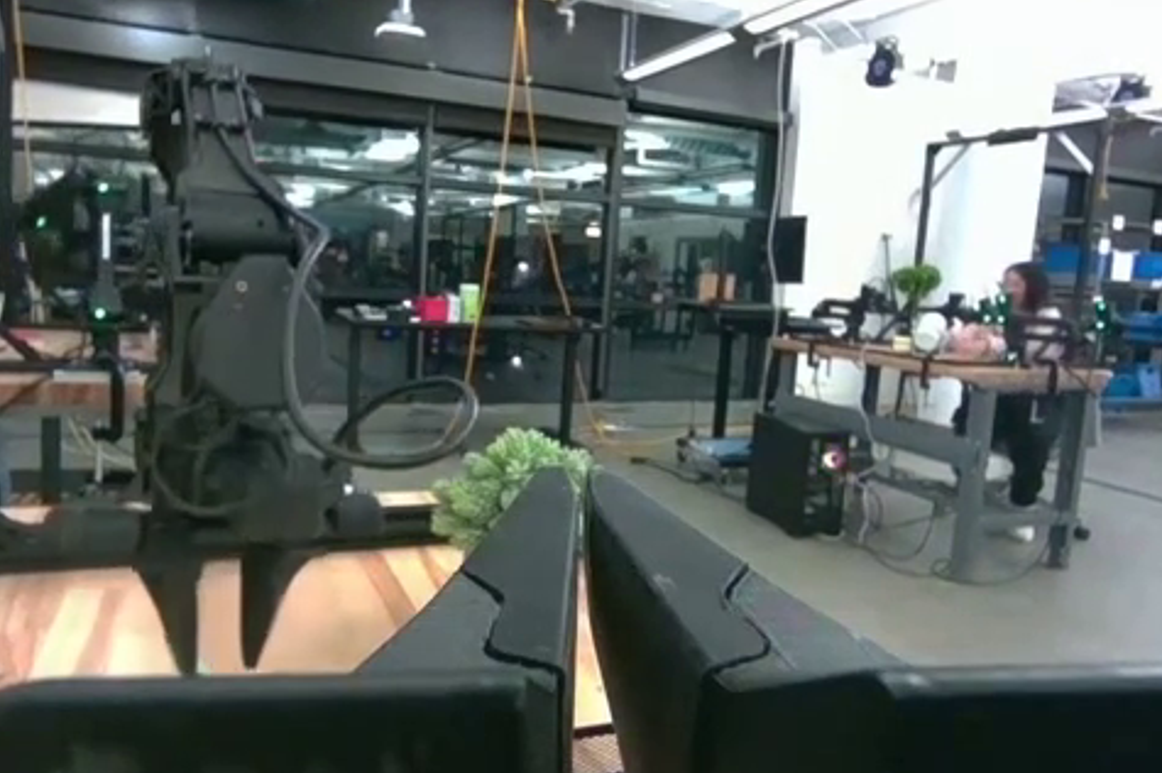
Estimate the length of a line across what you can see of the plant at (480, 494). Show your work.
Physical size ≈ 11.6 cm
Edges: (432, 521), (565, 448)
Apparent size = √((565 − 432)² + (521 − 448)²) = 152 px
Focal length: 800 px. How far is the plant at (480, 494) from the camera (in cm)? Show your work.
Depth = focal length × physical size / apparent size = 800 × 11.6 / 152 = 61.1 cm
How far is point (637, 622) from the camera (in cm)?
8.0
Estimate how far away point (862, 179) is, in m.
5.228
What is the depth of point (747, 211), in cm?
564.2
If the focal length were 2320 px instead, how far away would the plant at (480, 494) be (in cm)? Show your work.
Depth = focal length × physical size / apparent size = 2320 × 11.6 / 152 = 177.1 cm
